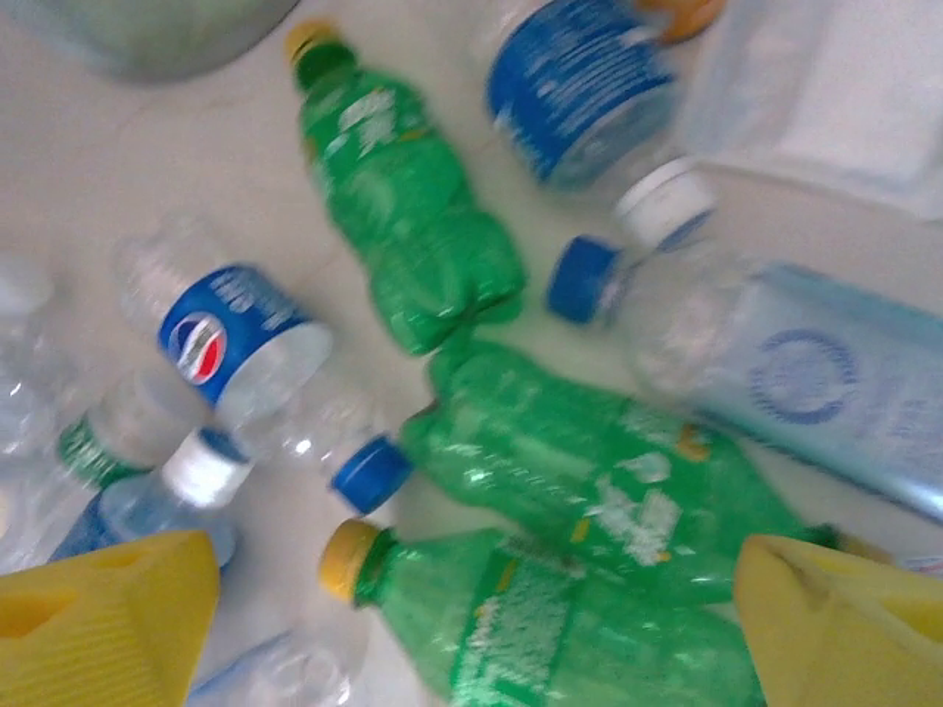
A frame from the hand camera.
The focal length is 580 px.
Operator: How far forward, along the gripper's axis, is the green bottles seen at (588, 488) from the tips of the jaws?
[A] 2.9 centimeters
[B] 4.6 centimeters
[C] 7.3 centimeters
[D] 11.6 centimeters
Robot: C
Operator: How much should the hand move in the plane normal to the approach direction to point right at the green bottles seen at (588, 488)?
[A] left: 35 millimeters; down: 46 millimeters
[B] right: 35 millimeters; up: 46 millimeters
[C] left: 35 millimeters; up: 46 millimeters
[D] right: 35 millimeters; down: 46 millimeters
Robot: D
